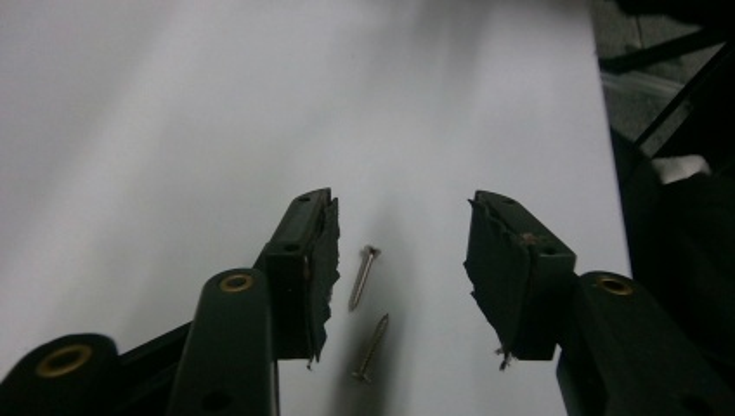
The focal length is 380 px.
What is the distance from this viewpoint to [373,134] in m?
0.177

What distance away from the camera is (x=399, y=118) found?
0.183 meters

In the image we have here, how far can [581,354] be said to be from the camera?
66mm

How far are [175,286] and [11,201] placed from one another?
0.069m

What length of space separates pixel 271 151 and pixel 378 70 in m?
0.073

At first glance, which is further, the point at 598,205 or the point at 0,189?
the point at 598,205

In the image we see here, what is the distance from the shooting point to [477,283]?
0.317 ft

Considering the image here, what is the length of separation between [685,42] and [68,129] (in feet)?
3.775

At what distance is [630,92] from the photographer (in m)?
1.114

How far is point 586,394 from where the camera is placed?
0.063m

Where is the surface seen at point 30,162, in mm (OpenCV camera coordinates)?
(-131, -18, 145)

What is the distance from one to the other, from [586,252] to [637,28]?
4.642ft

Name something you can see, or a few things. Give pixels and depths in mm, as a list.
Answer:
- white tabletop (175, 113): 165 mm

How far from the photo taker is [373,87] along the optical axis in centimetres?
18.9

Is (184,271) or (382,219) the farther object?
(382,219)

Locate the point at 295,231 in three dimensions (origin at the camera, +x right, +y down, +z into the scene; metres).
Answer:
(-0.016, 0.005, 0.083)

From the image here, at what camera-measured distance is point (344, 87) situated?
0.186 meters

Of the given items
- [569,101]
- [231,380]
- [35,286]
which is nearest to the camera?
[231,380]
